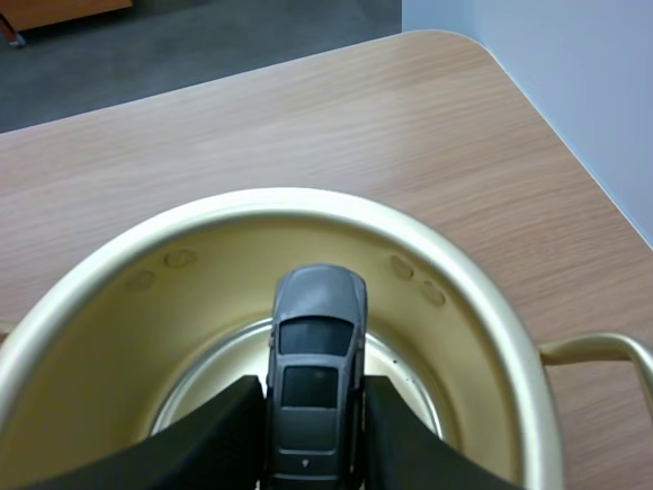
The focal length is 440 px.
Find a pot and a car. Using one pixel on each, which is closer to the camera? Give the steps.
Pot: pixel (155, 321), depth ≈ 16.8 cm
Car: pixel (311, 479), depth ≈ 10.2 cm
Depths: 10.2 < 16.8
Closer: car
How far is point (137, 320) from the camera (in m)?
0.162
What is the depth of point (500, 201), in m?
0.240
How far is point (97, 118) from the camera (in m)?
0.288
